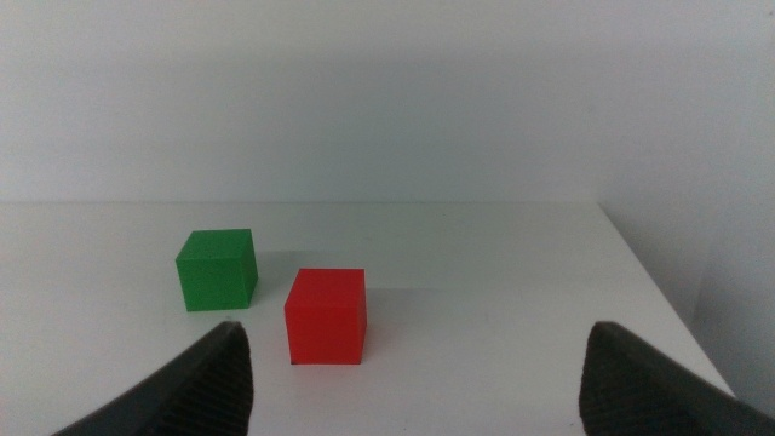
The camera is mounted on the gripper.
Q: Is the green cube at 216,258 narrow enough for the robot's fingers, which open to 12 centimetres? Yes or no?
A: yes
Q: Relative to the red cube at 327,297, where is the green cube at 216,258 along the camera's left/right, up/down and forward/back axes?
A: 9.6 centimetres left, 2.3 centimetres up, 5.9 centimetres forward
